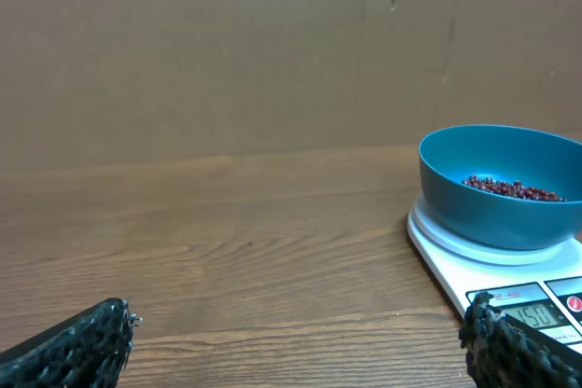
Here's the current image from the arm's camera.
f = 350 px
Checking alignment with the bowl at 506,152: does the arm go left or right?
Right
Does reaching the display at 534,314 mean moving the hand left or right?
Right
What's the depth of the scale at 555,286 in this frame? Report lengths in centimetres.
29.9 centimeters
